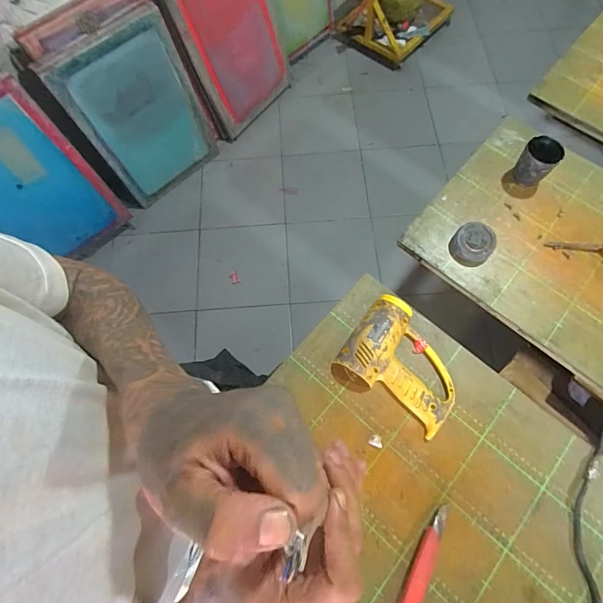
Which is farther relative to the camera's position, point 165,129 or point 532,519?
point 165,129

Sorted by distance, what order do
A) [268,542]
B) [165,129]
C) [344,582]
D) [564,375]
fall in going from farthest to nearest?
[165,129], [564,375], [344,582], [268,542]

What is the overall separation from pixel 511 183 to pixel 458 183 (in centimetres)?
10.6

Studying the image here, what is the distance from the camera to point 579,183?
729 mm

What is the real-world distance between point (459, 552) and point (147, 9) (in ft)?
5.735

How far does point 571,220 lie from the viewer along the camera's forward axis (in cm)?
70.0

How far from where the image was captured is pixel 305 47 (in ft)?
6.867

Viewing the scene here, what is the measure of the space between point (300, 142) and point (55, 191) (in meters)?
1.136

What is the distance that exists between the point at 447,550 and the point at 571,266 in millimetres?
517

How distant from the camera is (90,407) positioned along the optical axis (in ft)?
0.932

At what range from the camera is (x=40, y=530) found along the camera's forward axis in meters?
0.223

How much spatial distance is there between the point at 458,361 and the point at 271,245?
1.249 m

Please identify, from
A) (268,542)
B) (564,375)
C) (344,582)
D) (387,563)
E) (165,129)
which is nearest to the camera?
(268,542)

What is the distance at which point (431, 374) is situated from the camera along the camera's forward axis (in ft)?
2.013

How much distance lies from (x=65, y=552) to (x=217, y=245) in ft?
5.261

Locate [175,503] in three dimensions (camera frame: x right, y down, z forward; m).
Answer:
(-0.055, 0.089, 0.174)

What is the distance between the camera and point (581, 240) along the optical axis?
2.245 feet

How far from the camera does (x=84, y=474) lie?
0.864ft

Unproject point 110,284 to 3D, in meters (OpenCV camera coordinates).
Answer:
(-0.186, -0.017, 0.378)

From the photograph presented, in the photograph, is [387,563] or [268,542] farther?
[387,563]

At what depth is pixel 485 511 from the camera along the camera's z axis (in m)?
0.543

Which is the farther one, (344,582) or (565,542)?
(565,542)

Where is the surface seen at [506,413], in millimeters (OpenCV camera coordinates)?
(320, 174, 589)
